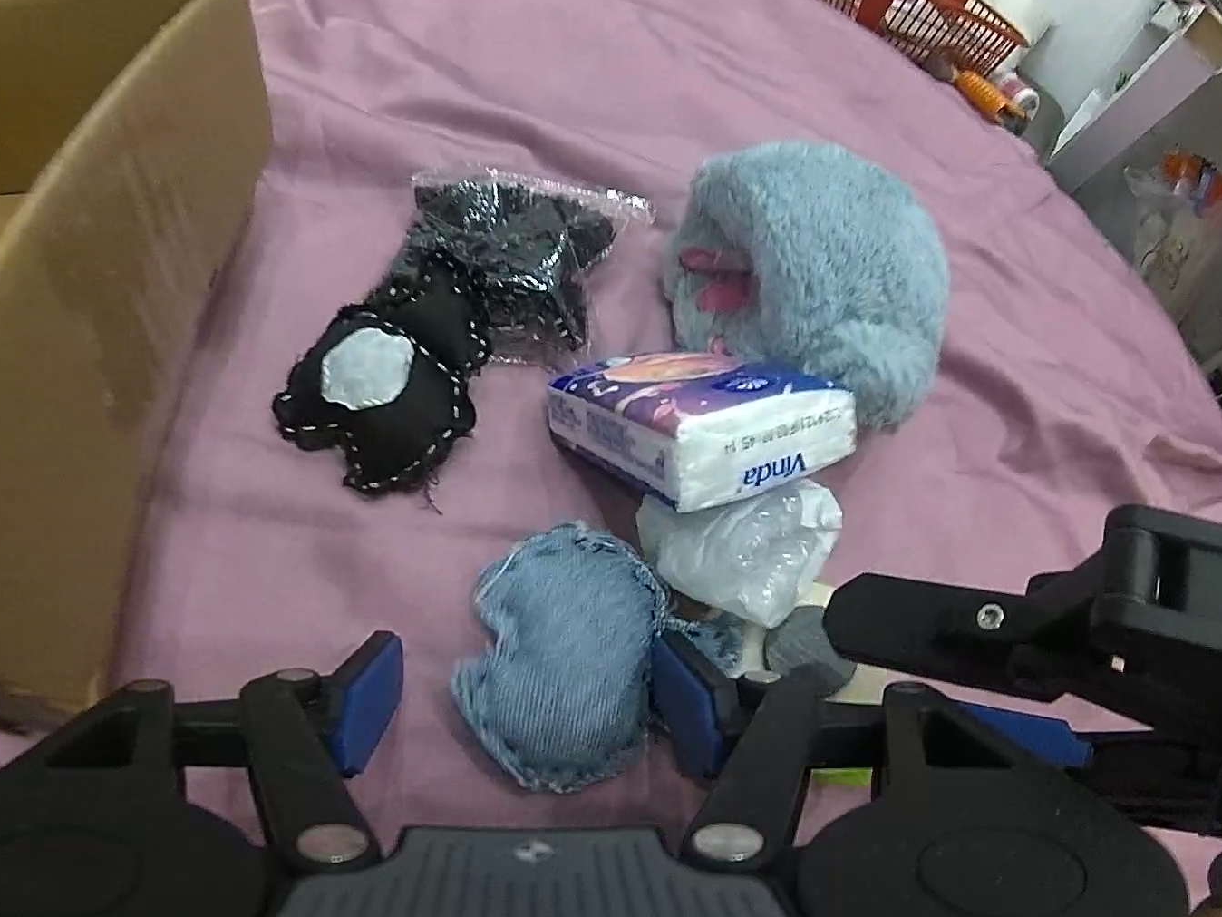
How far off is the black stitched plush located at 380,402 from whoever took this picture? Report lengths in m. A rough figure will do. 0.17
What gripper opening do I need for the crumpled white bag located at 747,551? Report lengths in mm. 26
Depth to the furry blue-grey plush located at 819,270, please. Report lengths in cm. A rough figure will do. 15
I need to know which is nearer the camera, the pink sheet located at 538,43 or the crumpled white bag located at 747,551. crumpled white bag
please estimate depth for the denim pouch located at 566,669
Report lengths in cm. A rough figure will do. 14
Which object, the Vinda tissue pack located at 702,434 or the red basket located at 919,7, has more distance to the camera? red basket
